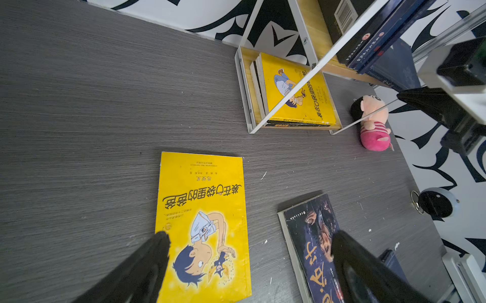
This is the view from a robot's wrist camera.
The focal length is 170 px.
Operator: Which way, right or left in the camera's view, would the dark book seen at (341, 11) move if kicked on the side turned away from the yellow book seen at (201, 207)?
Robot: left
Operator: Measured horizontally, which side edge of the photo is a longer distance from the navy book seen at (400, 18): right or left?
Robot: left
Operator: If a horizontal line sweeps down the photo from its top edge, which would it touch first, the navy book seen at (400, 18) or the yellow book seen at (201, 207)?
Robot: the navy book
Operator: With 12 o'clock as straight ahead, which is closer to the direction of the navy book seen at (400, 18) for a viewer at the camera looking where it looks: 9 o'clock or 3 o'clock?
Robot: 3 o'clock
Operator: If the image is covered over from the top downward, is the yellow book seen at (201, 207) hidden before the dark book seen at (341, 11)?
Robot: no
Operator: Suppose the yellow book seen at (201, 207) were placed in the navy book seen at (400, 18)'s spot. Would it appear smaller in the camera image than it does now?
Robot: no
